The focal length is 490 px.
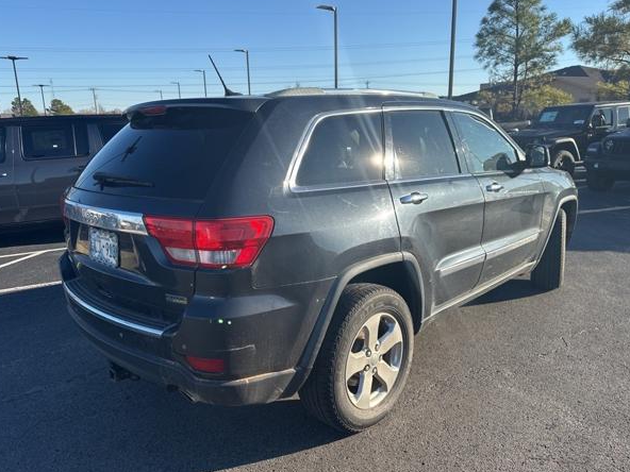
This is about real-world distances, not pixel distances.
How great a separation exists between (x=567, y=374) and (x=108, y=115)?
6885 mm

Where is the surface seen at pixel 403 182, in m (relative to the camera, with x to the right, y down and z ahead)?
(0.53, -0.32, 2.93)

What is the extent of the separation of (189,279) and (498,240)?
8.37ft

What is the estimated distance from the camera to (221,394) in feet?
7.35

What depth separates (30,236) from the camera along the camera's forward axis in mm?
7683

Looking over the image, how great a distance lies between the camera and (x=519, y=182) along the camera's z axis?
4.00 metres

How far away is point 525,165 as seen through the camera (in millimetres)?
4069

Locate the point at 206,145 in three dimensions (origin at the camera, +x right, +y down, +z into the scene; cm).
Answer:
(-53, -45, 240)

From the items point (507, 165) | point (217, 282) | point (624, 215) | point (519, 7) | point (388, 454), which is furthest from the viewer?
point (519, 7)

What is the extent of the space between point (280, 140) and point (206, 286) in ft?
2.60

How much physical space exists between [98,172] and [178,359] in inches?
47.3

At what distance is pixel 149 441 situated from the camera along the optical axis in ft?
8.88

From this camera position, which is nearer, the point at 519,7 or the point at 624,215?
the point at 624,215

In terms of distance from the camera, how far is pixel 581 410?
9.65 ft

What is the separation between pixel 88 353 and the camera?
3.68 m

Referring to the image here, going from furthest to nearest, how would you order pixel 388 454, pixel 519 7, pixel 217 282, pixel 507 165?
pixel 519 7 → pixel 507 165 → pixel 388 454 → pixel 217 282

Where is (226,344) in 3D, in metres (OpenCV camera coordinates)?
(-0.39, 0.48, 2.14)

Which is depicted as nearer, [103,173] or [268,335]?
[268,335]

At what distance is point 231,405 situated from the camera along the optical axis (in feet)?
7.51

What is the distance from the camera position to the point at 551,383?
10.6 feet

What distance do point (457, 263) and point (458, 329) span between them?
1.00 meters

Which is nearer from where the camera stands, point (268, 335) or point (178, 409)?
point (268, 335)

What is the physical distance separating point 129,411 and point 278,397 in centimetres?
115
